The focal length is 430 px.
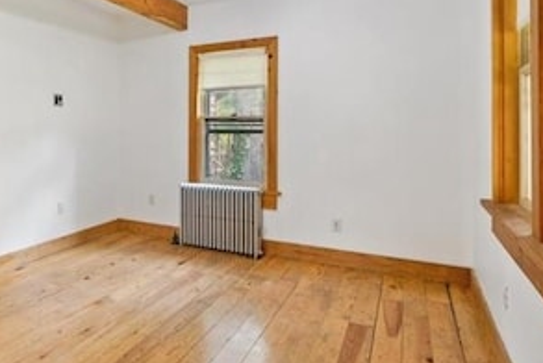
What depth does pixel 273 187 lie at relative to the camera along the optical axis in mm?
4237

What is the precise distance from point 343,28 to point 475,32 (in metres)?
0.96

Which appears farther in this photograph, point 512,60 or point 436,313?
point 436,313

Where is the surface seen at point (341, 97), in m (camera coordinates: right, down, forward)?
(0.53, -0.76, 4.01)

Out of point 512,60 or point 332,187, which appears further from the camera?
point 332,187

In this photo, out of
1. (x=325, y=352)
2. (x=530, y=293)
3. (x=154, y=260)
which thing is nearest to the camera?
(x=530, y=293)

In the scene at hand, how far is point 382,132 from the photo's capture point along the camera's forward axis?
156 inches

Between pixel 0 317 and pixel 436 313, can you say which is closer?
pixel 0 317

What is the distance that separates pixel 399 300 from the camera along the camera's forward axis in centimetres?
344

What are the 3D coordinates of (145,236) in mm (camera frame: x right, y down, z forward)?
(-1461, 615, 4716)

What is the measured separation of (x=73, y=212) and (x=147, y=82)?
168 centimetres

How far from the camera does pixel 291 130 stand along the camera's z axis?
415 cm

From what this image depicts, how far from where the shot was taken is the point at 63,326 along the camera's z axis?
2.41m

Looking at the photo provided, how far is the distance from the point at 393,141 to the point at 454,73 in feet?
2.17

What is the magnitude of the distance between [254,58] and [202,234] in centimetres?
182

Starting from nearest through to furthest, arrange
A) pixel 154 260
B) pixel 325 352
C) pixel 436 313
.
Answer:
pixel 325 352 < pixel 436 313 < pixel 154 260

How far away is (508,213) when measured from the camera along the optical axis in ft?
8.32

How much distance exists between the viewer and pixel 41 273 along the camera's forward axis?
325 cm

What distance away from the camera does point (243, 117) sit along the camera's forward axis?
4.39 meters

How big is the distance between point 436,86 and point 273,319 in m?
2.23

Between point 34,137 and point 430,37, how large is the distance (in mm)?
3486

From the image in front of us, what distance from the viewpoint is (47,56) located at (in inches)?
146

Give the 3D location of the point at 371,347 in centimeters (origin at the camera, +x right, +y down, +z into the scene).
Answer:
(47, 88, 269)
